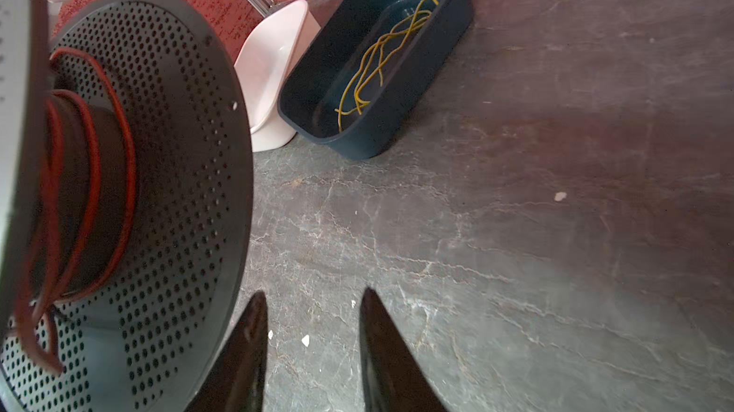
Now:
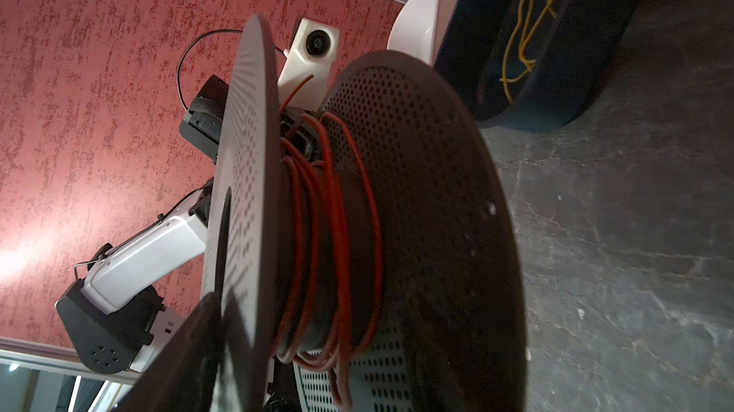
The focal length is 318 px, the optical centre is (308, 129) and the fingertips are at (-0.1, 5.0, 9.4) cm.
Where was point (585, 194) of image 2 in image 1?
[373, 212]
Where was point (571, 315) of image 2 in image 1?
[346, 305]
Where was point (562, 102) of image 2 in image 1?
[372, 139]
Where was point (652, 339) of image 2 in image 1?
[394, 319]
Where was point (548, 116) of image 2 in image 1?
[361, 147]
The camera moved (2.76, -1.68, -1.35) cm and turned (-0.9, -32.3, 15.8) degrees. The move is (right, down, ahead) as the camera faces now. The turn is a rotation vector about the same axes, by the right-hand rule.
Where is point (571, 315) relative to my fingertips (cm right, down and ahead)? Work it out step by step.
Match in image 1: (346, 305)
Lens distortion: small, but non-square pixels can throw off triangulation
Depth ≈ 23.1 cm
Right of the camera ≈ 19.2 cm
Down from the camera ≈ 12.7 cm
From the fingertips = (right, down, depth) − fingertips = (19.2, 12.7, 23.1) − (-0.1, 5.0, 9.4) = (19.3, 7.7, 13.7) cm
Would the fingertips close on that exact spot? no
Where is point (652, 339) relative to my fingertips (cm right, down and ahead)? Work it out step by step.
Match in image 1: (394, 319)
Lens distortion: small, but non-square pixels can throw off triangulation
Depth ≈ 18.6 cm
Right of the camera ≈ 20.2 cm
Down from the camera ≈ 11.5 cm
From the fingertips = (right, down, depth) − fingertips = (20.2, 11.5, 18.6) − (-0.1, 5.0, 9.4) = (20.3, 6.5, 9.2) cm
Would the fingertips close on that exact spot? no
